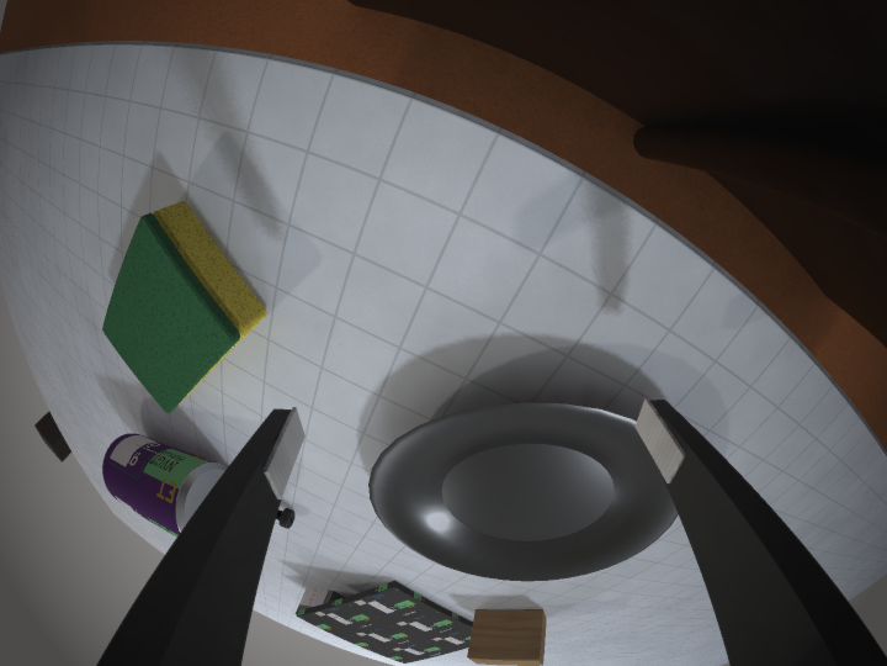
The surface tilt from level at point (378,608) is 17 deg.
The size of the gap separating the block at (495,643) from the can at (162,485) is 0.23 m.
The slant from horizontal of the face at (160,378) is 0 deg.
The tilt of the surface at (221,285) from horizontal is 90 deg.
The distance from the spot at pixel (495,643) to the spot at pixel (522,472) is 0.23 m.
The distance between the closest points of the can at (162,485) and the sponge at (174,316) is 0.05 m.
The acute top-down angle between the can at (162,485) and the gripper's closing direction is 5 deg.
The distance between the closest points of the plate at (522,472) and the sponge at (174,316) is 0.07 m.
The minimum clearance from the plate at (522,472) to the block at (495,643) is 0.12 m.
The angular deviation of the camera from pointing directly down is 32 deg.
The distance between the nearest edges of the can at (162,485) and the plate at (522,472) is 0.13 m.
